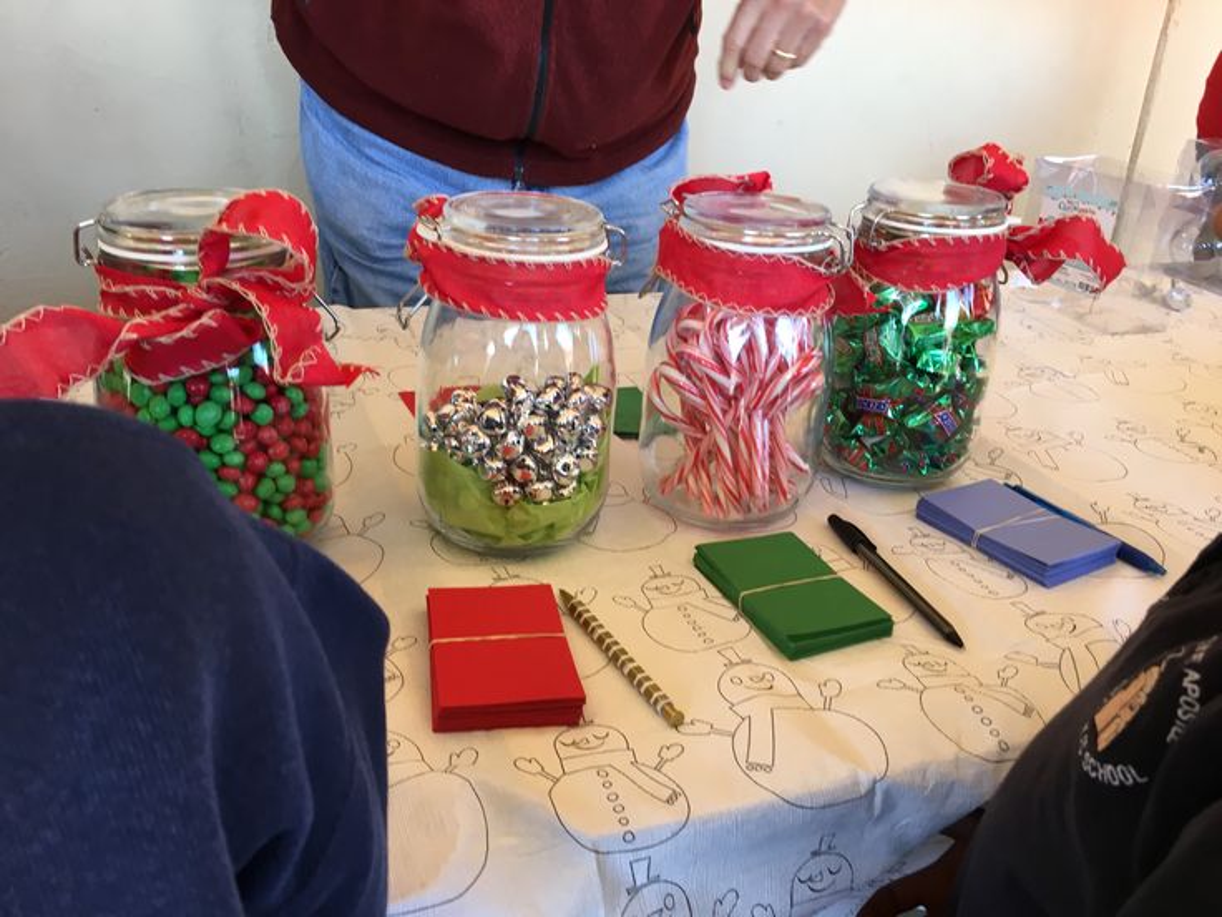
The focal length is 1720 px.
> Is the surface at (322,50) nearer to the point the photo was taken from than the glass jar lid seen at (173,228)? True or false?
false
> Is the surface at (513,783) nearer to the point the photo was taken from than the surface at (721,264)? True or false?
true
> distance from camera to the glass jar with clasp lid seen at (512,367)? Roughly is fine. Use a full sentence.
In this image, the depth of the glass jar with clasp lid seen at (512,367) is roughly 1.03 m.
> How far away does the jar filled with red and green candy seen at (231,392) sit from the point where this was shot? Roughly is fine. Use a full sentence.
Looking through the camera, the jar filled with red and green candy seen at (231,392) is about 0.95 m away.
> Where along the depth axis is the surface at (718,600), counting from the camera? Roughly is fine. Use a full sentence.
The z-distance from the camera to the surface at (718,600) is 1.00 m.
